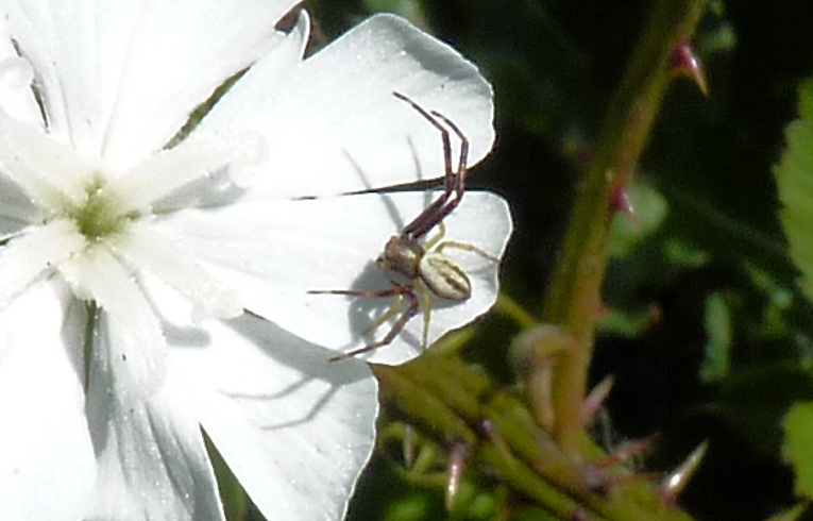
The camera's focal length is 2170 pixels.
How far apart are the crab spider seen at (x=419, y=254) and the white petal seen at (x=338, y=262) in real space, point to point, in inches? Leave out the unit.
0.1
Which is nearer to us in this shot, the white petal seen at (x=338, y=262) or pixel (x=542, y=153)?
white petal seen at (x=338, y=262)
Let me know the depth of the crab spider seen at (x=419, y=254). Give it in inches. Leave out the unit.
3.0
